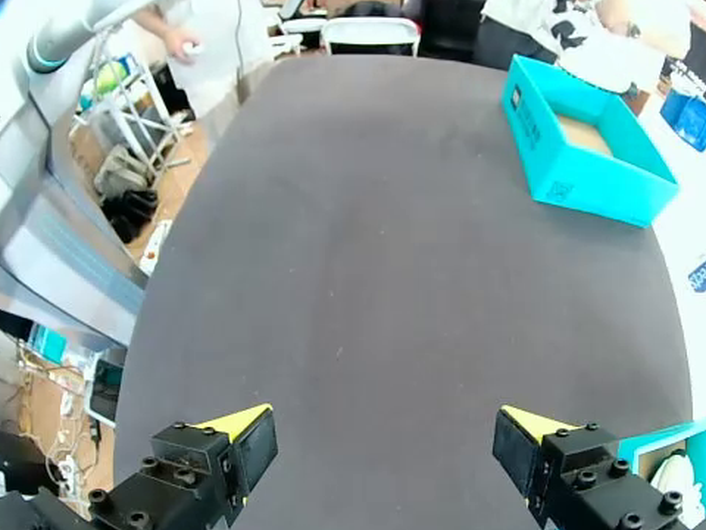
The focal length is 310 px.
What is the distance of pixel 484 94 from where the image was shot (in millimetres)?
663

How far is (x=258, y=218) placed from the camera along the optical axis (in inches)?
19.29

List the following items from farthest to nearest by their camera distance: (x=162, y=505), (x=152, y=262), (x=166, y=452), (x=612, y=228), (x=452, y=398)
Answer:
1. (x=152, y=262)
2. (x=612, y=228)
3. (x=452, y=398)
4. (x=166, y=452)
5. (x=162, y=505)

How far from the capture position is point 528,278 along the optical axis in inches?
15.71

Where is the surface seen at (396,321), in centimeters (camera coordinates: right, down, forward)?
(5.5, 7.1, 38.4)

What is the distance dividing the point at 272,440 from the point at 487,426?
0.303 m

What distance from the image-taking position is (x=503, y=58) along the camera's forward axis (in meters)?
0.981

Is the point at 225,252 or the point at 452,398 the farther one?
the point at 225,252

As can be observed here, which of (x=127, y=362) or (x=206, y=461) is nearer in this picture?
(x=206, y=461)

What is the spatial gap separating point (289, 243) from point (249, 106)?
0.475 meters

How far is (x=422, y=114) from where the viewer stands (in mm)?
612

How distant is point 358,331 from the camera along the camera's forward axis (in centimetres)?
38.2

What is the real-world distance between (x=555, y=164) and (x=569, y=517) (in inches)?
19.38

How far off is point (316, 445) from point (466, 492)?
7.39 inches

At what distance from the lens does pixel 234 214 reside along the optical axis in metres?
0.501

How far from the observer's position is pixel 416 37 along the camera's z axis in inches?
44.04

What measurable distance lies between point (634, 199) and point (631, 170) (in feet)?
0.279

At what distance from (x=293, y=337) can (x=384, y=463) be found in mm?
191

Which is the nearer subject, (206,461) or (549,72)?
(206,461)

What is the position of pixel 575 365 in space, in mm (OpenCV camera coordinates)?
(304, 132, 327)

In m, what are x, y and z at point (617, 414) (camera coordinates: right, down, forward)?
(0.372, 0.204, 0.280)

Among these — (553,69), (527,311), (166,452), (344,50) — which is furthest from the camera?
(344,50)

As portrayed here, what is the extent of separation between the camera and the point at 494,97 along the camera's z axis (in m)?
0.656
